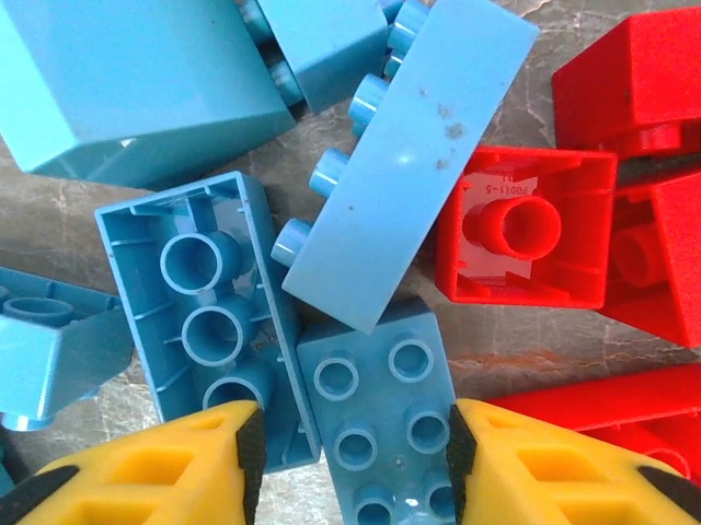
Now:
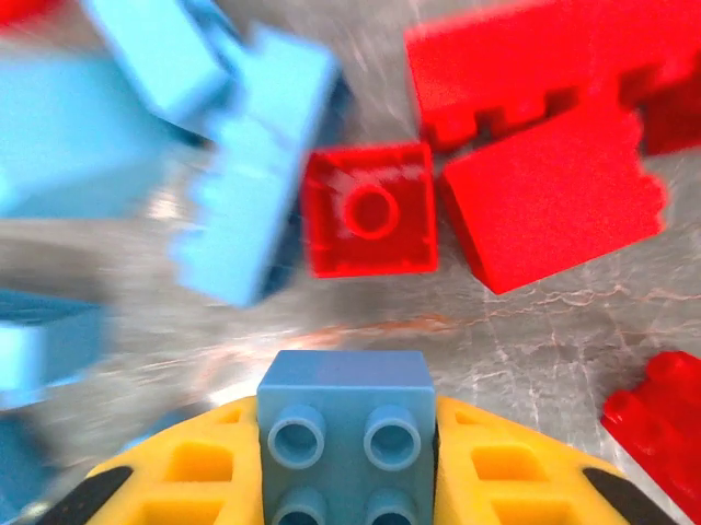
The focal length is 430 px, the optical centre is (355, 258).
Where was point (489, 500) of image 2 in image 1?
on the gripper
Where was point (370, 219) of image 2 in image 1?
[523, 236]
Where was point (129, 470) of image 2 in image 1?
on the gripper
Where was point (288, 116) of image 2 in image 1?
[468, 93]
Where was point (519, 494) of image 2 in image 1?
on the gripper
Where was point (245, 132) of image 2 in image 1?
[408, 106]
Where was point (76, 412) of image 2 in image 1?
[73, 433]
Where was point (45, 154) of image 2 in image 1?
[127, 93]
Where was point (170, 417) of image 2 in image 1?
hidden
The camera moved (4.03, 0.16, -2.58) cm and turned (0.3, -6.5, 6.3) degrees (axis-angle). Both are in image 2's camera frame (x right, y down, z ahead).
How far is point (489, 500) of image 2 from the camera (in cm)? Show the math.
Same point in image 1: it moves with the camera, so can't triangulate
Depth ≈ 5.6 cm
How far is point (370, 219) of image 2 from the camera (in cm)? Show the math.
Same point in image 1: (523, 236)
Lens distortion: small
Without the rotation = (523, 236) rotated by (-0.3, 6.5, -6.3) degrees = (578, 215)
Parallax in x = 578 − 370 = 208 px
Pixels from centre = 578 − 355 = 223 px
Depth = (focal length × move right − pixels from centre × move ahead) ÷ parallax = (430 × 4.03 − 223 × (-2.58)) ÷ 208 = (1732.9 − (-575.34)) ÷ 208 = 2308.24 ÷ 208 = 11.1 cm
